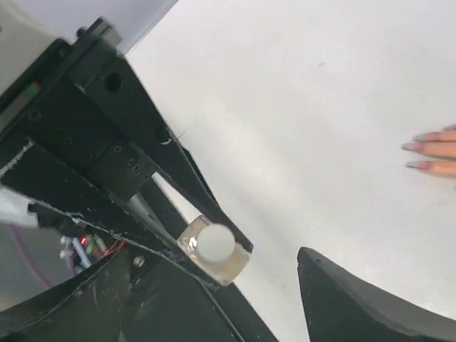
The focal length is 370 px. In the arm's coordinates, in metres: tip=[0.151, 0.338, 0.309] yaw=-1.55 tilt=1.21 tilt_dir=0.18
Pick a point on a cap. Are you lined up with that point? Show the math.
Cap: at (218, 243)
Where the gripper would land if lowered straight down: (323, 297)
Offset right in the image ≈ -0.010 m
Offset up in the image ≈ 0.011 m
Image right, in the arm's axes = (cos(yaw), sin(yaw)) = (cos(-1.55), sin(-1.55)) = (0.021, -1.000)
Image up, in the arm's axes = (-sin(yaw), cos(yaw)) = (1.000, 0.021)
Move = offset right × image right + offset up × image up = -0.010 × (0.021, -1.000) + 0.011 × (1.000, 0.021) = (0.011, 0.010) m
Target = tip + move = (0.151, 0.338) + (0.011, 0.010) = (0.162, 0.348) m
Distance to move = √(0.011² + 0.010²) = 0.015 m
Lined up (within 0.02 m)? 0.015 < 0.02, so yes
